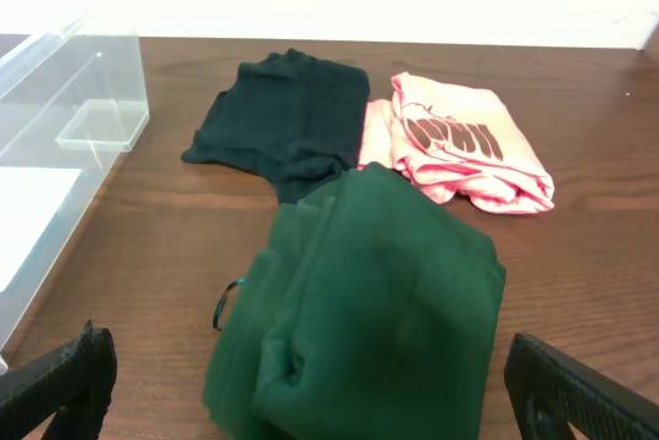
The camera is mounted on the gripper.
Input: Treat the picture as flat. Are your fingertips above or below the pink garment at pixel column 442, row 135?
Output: below
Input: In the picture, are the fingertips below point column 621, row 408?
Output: no
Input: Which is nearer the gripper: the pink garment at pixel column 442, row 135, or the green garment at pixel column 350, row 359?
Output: the green garment
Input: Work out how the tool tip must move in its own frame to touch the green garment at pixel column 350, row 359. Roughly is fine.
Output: right by 2 cm, down by 5 cm and forward by 6 cm
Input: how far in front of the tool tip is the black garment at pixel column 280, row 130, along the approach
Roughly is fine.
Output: approximately 29 cm
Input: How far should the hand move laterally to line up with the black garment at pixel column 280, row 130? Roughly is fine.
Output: left by 3 cm
